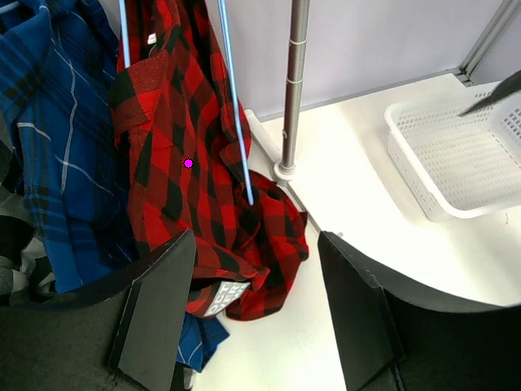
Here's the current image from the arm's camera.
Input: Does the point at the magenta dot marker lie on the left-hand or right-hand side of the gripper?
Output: Left, no doubt.
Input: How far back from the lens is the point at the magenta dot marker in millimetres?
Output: About 382 mm.
